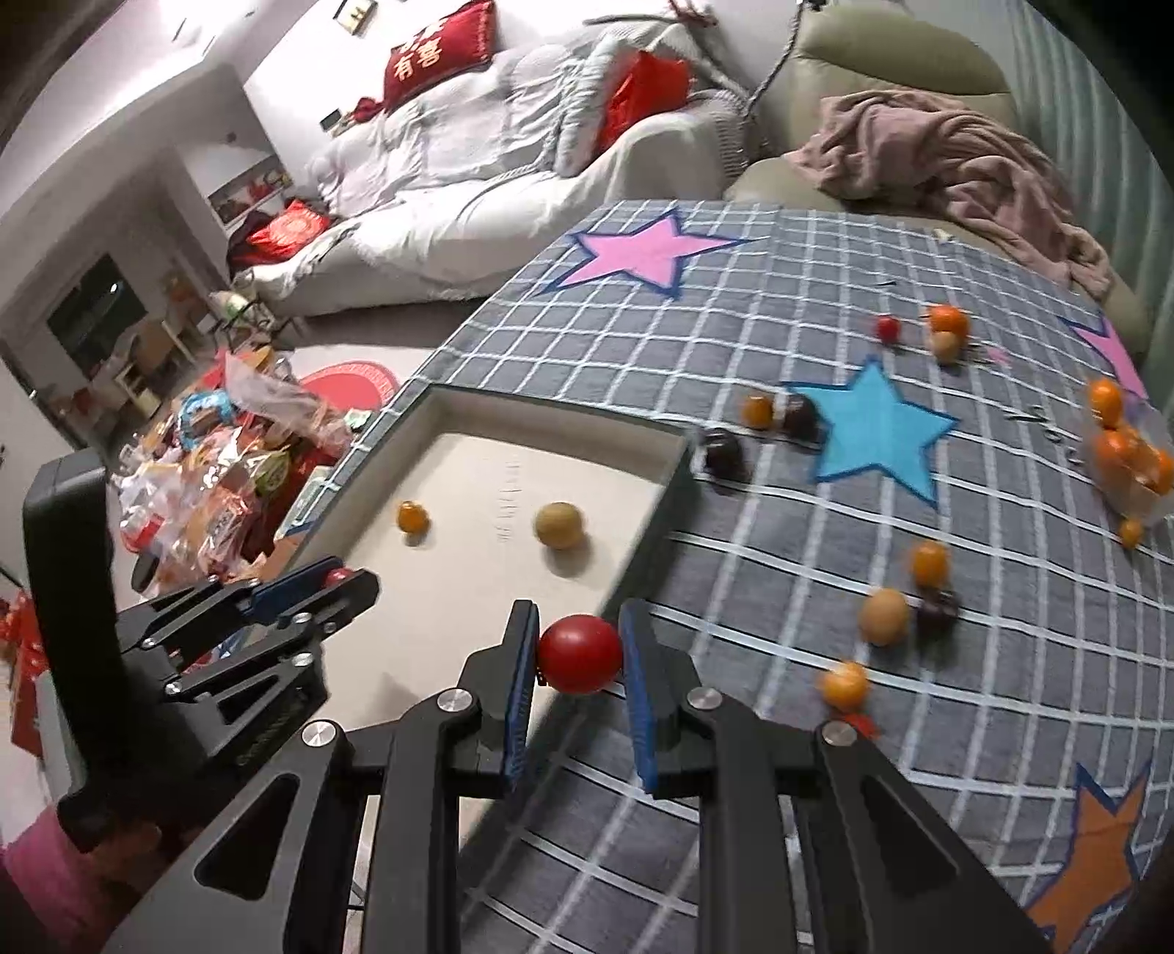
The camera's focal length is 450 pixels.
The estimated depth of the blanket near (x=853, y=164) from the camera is 0.53 m.
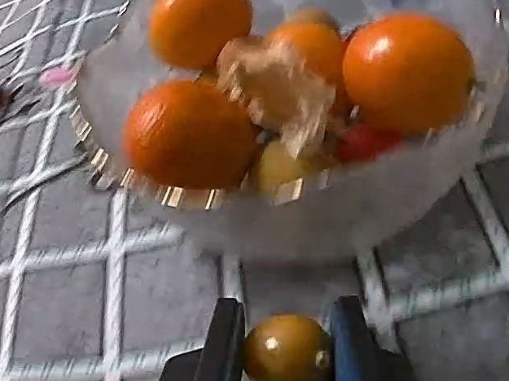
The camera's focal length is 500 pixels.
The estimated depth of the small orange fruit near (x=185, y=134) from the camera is 0.12 m.
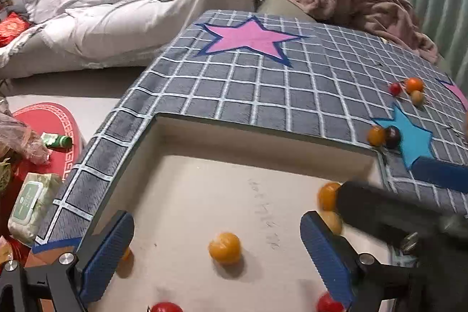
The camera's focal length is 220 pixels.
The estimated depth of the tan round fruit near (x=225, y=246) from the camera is 0.13 m.
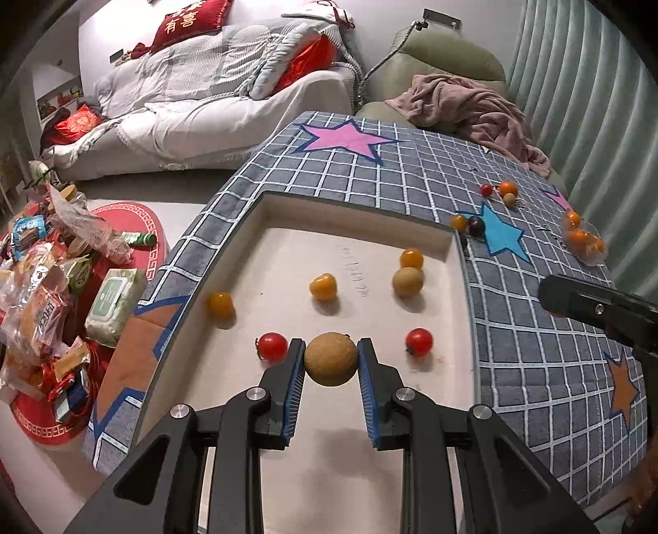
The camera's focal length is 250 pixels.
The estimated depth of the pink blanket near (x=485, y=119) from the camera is 0.72 m.
